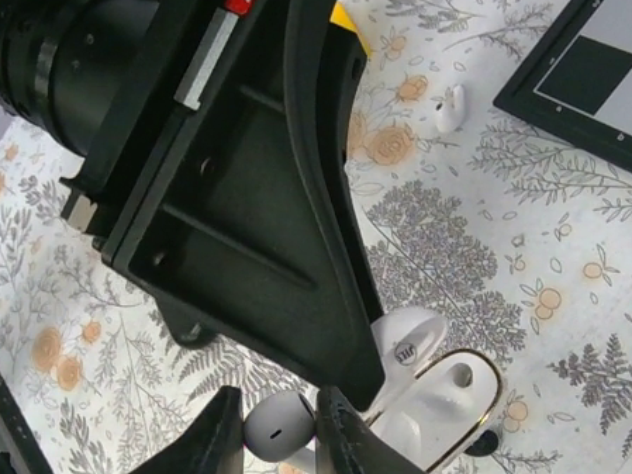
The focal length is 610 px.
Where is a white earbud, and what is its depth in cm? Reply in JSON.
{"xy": [279, 422], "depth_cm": 14.1}
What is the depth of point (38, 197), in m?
0.584
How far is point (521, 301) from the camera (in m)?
0.320
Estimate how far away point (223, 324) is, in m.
0.172
